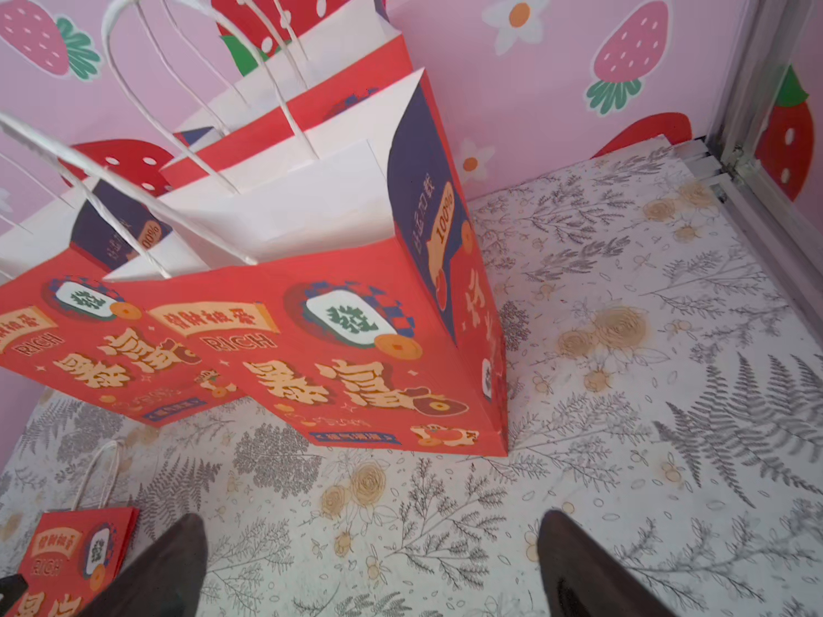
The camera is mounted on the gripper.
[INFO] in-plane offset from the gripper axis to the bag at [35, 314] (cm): 31.6 to the left; 5.9 down
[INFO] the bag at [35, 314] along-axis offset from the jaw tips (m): 0.250
